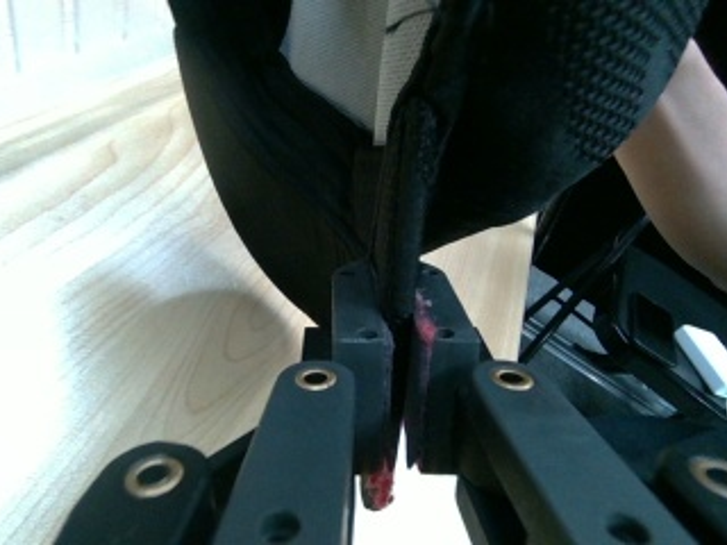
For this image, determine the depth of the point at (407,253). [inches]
3.4 inches.
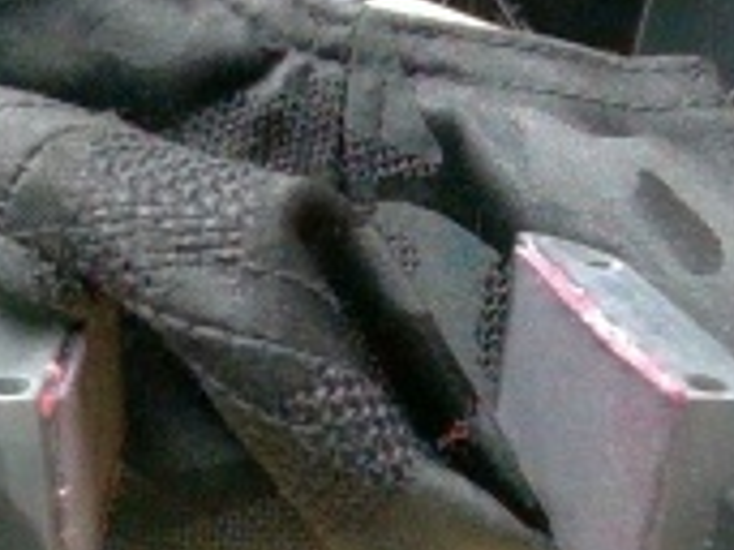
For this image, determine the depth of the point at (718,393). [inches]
3.0 inches.
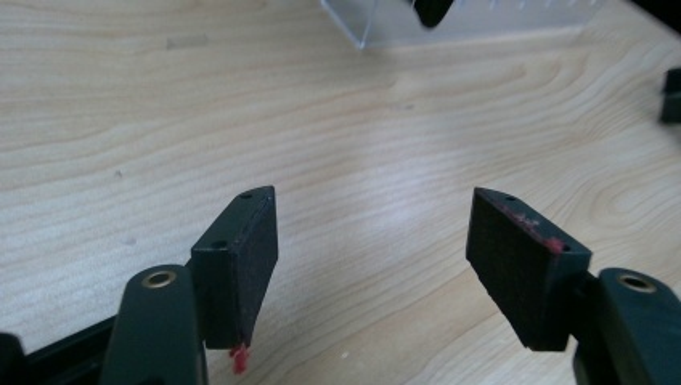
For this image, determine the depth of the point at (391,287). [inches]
5.7 inches.
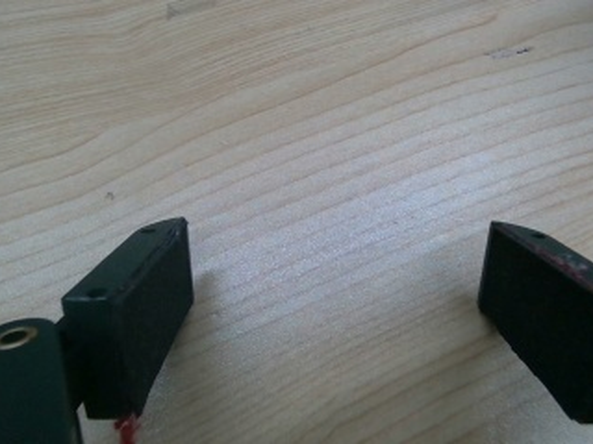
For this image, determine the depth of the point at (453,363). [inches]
3.9 inches.
